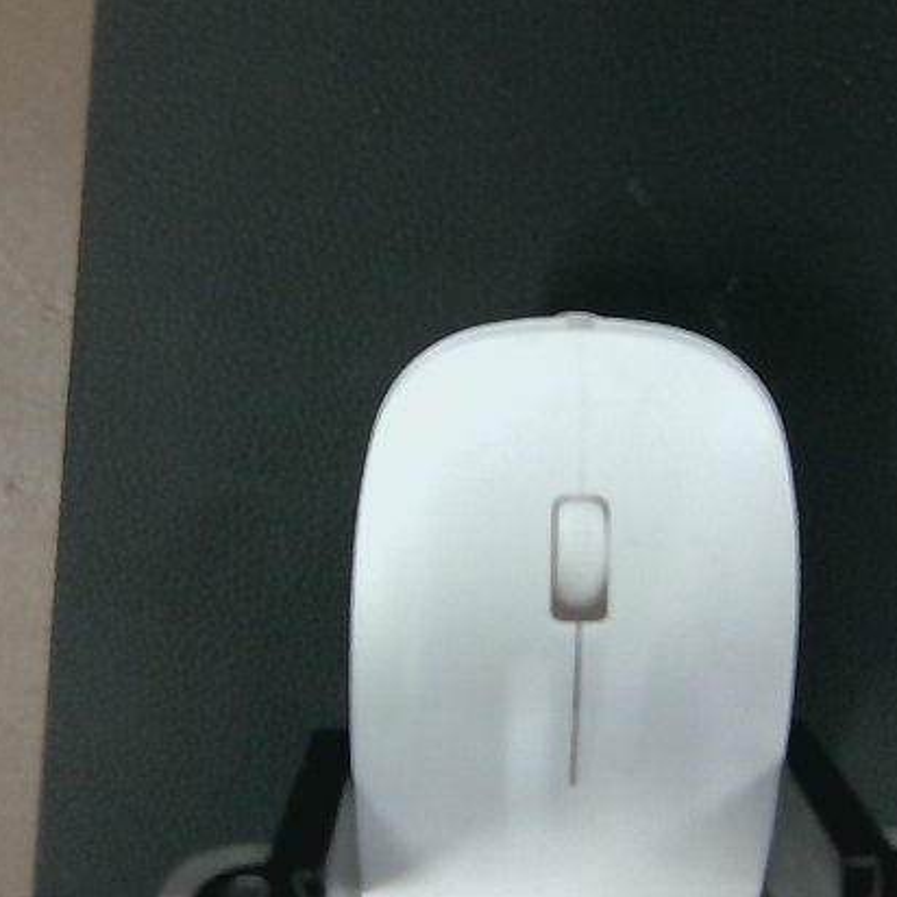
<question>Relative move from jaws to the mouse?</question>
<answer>Right by 0.1 cm, up by 3.9 cm, back by 1.9 cm</answer>
